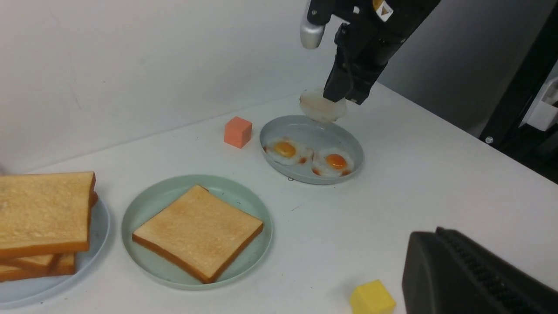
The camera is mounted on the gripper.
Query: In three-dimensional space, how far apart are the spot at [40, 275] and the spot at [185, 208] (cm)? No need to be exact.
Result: about 17 cm
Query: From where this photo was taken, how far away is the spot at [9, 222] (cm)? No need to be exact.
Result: about 42 cm
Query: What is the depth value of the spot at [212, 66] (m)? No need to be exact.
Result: about 0.67 m
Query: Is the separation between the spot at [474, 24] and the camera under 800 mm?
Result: no
